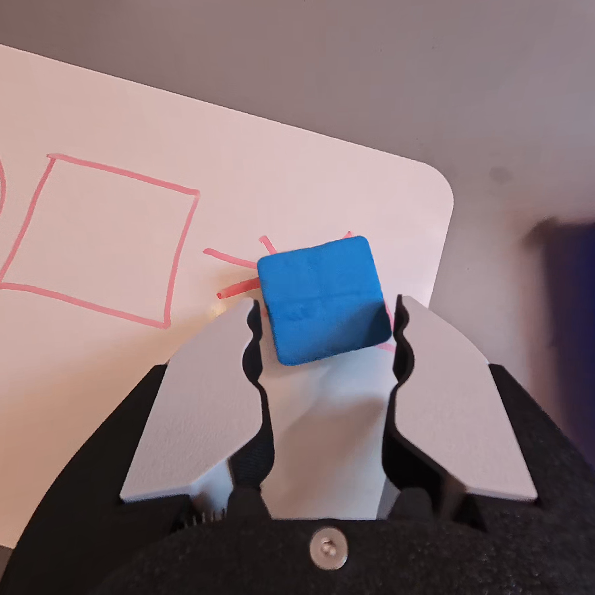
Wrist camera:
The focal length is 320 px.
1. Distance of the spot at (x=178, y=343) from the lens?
Approx. 16.2 centimetres.
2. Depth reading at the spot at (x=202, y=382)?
Approx. 8.7 centimetres.
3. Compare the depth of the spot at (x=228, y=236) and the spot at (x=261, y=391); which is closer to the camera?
The spot at (x=261, y=391).
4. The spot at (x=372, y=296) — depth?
Approx. 13.6 centimetres.
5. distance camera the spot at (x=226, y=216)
Approx. 17.5 centimetres.
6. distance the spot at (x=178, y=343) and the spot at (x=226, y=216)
Approx. 6.8 centimetres.
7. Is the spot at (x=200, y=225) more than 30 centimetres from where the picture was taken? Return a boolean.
False
